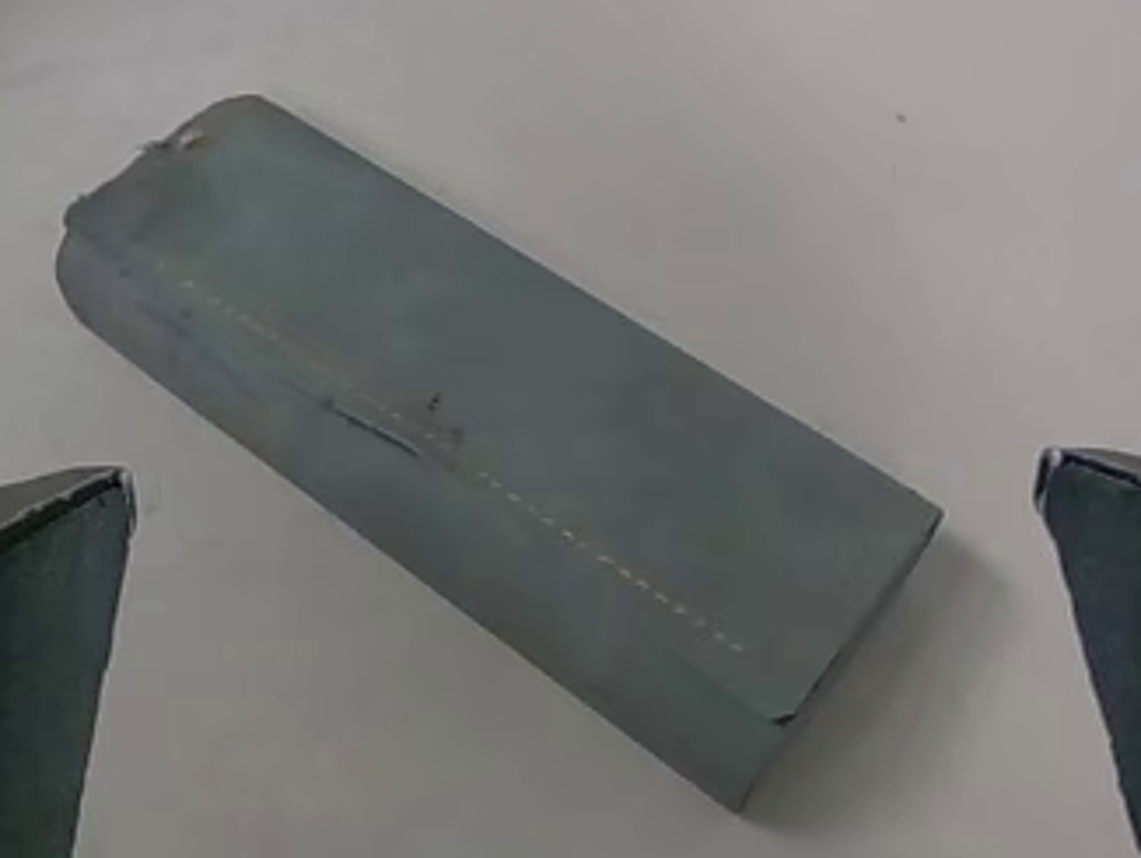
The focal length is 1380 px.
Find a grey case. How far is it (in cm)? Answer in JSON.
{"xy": [635, 520], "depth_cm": 21.3}
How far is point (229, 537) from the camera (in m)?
0.24
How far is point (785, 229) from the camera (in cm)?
27.7
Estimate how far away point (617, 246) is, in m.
0.28
